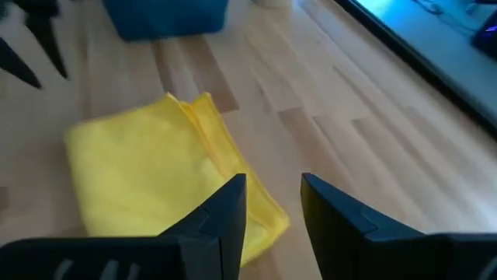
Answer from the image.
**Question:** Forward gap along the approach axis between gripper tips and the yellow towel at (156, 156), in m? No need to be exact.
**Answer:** Roughly 0.15 m ahead of the tips.

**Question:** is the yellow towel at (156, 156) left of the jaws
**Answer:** yes

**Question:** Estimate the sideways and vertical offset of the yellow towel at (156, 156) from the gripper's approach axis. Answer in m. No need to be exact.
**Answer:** It's 0.12 m to the left and 0.06 m down in the gripper's frame.

